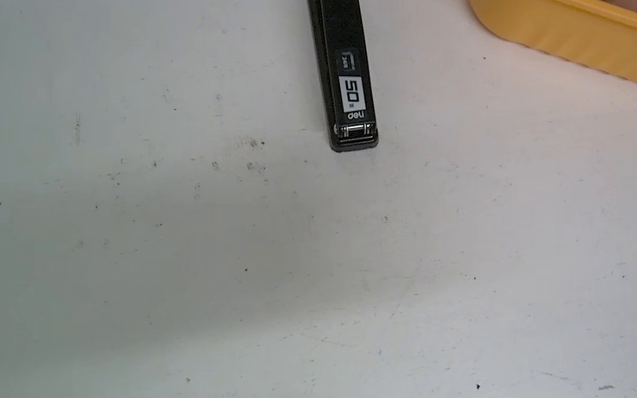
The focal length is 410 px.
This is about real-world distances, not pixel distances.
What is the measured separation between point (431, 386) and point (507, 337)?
0.056 metres

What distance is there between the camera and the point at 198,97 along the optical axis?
28.3cm

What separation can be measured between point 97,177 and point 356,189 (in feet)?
0.524

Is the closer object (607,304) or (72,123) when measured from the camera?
(607,304)

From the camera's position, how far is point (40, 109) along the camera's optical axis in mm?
284

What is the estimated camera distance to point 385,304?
0.247 metres

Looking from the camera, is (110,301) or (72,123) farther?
(72,123)

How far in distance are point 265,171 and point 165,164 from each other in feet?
0.202

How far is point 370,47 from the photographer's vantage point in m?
0.287

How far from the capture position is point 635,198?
10.09 inches

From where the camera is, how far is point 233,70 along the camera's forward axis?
0.940 feet

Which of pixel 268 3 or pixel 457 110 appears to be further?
pixel 268 3

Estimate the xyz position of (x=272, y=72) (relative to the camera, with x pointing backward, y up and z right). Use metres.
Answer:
(-0.285, 0.080, -0.029)

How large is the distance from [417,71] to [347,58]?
0.223ft

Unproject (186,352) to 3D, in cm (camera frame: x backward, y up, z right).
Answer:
(-24.5, -8.4, -7.4)

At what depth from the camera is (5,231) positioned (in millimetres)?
266

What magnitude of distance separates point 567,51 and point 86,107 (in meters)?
0.326

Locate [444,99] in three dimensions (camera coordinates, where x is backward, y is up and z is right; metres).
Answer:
(-0.277, 0.065, 0.090)

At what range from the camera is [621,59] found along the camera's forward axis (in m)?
0.255

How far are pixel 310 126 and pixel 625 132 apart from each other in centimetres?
22.7

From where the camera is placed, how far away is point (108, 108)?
28.3 cm
